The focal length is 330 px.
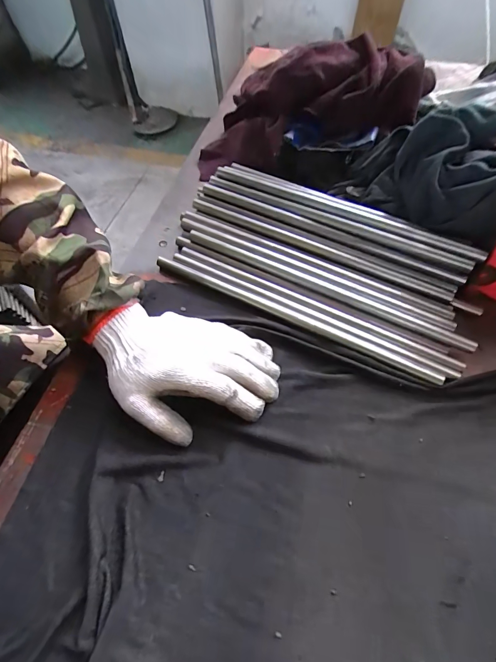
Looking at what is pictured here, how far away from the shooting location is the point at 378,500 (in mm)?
288

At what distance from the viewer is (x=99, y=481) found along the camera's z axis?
0.28 meters

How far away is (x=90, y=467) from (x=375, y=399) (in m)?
0.28

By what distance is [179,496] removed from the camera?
290 mm

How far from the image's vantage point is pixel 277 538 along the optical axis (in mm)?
273

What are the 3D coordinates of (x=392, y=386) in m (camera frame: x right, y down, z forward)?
(0.147, 0.056, 0.337)

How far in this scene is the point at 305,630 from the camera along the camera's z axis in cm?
24.1

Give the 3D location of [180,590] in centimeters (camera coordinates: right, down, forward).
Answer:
(-5.2, 19.9, 25.5)

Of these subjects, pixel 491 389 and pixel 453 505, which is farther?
pixel 491 389

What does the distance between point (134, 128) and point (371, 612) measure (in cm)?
195.9

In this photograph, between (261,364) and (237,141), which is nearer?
(261,364)

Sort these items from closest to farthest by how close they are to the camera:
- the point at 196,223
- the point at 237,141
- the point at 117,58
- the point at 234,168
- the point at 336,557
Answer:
the point at 336,557 < the point at 196,223 < the point at 234,168 < the point at 237,141 < the point at 117,58

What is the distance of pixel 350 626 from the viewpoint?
0.24m

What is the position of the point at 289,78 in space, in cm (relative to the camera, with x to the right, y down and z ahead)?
(5.9, -35.9, 47.3)

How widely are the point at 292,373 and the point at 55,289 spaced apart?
0.788 feet

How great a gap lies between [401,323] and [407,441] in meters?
0.13

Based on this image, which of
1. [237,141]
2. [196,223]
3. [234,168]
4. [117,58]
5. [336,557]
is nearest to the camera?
[336,557]

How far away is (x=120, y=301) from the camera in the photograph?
303 mm

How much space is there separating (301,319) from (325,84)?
1.239 feet

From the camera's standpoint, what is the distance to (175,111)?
1671 millimetres

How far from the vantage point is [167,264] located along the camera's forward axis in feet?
1.36

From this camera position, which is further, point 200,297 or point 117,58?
point 117,58
